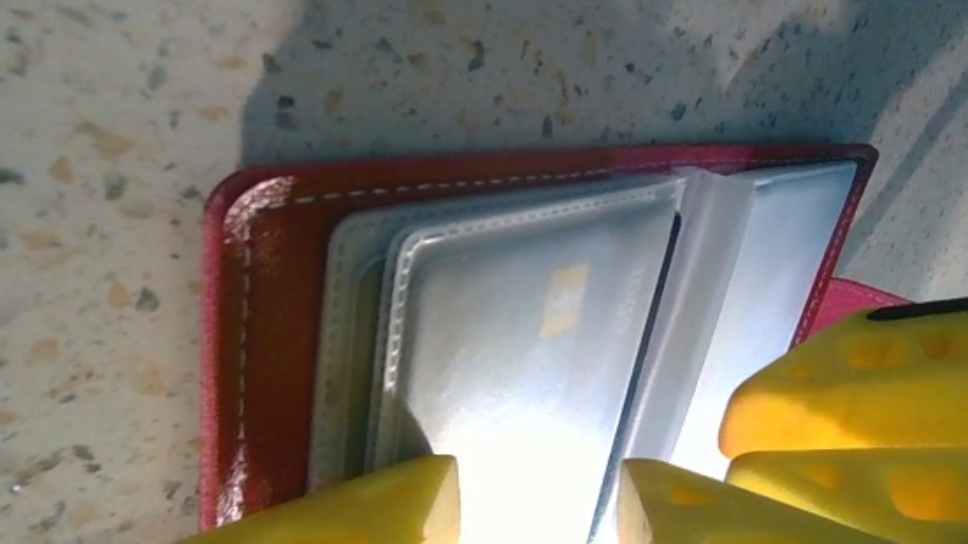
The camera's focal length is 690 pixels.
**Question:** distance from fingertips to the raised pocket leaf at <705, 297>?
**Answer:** About 5.1 cm.

